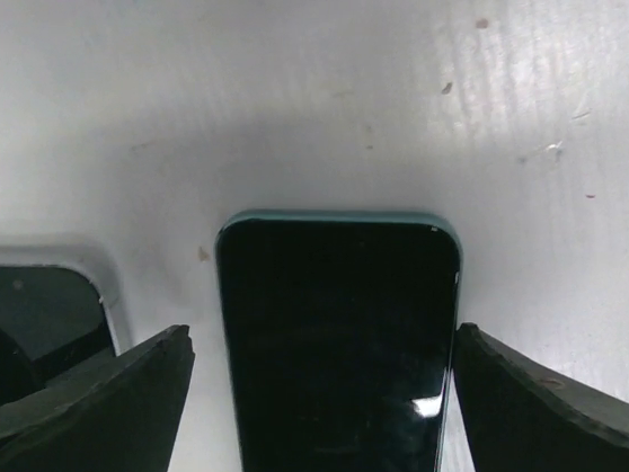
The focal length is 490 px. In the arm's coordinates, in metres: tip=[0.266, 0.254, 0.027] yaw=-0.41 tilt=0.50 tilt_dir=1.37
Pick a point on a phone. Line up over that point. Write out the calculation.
Phone: at (339, 281)
Where the gripper would land: (327, 318)
Error right in the picture ≈ 0.004 m
Error up in the picture ≈ 0.014 m
Picture right, in the arm's axes = (cos(yaw), sin(yaw)) = (cos(-0.41), sin(-0.41)) = (0.917, -0.399)
Picture up, in the arm's axes = (-sin(yaw), cos(yaw)) = (0.399, 0.917)
Move = error right × picture right + error up × picture up = 0.004 × (0.917, -0.399) + 0.014 × (0.399, 0.917) = (0.009, 0.011) m
Target = tip + move = (0.266, 0.254) + (0.009, 0.011) = (0.275, 0.265) m
Distance to move = √(0.009² + 0.011²) = 0.014 m
Lined up already (within 0.02 m)? 0.014 < 0.02, so yes
